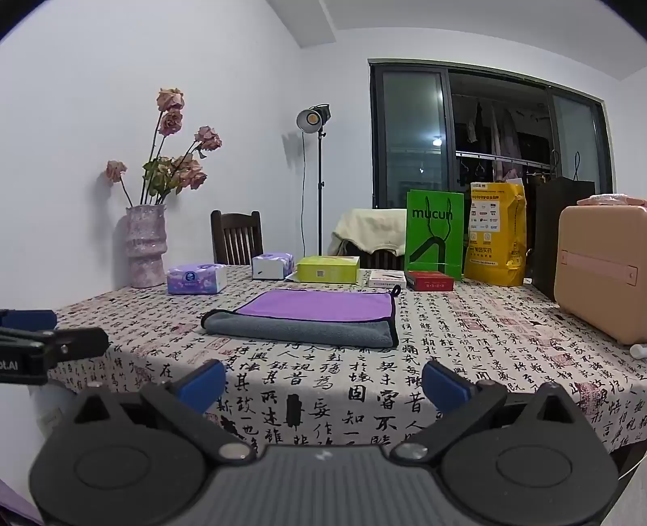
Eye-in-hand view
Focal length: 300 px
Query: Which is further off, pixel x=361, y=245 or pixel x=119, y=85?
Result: It's pixel x=361, y=245.
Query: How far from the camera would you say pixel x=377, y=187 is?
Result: Approximately 226.0 centimetres.
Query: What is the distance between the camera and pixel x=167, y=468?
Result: Maybe 4.4 centimetres.
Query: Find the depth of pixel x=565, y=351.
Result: Its depth is about 33.6 centimetres.
